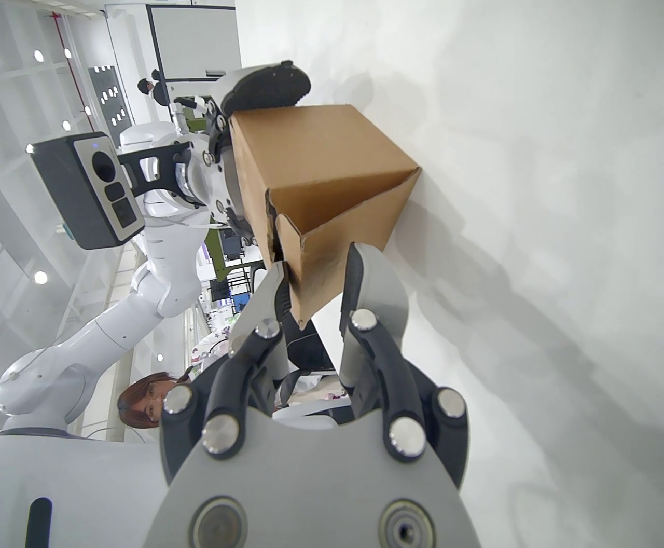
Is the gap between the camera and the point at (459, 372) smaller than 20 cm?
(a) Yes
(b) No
a
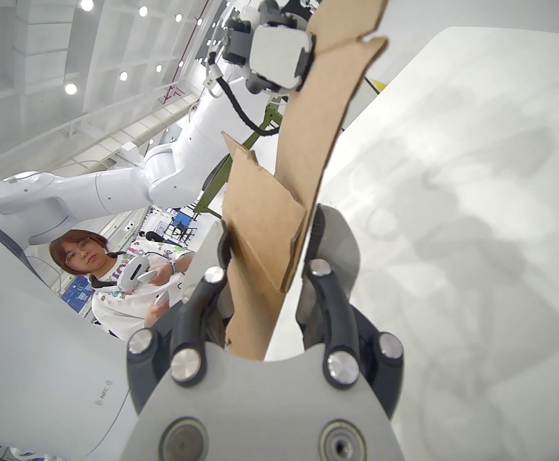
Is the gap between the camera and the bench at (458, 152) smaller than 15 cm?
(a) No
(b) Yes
a
